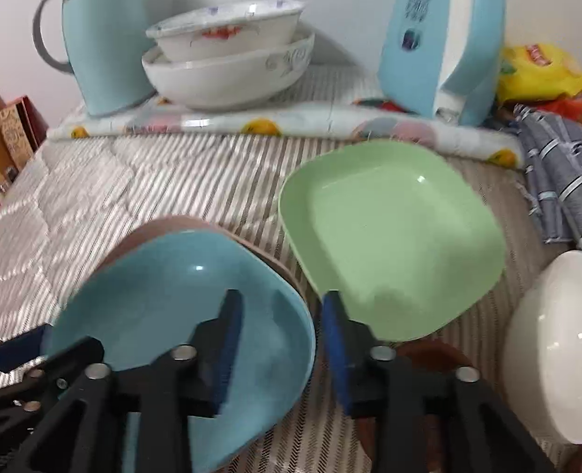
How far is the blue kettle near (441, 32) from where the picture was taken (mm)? 189 mm
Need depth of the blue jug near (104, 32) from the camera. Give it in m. 0.227 m
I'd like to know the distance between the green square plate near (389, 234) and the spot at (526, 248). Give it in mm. 135 mm
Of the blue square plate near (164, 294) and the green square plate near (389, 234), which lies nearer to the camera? The blue square plate
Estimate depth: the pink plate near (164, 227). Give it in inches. 7.1 in
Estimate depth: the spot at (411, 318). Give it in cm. 16.8 cm
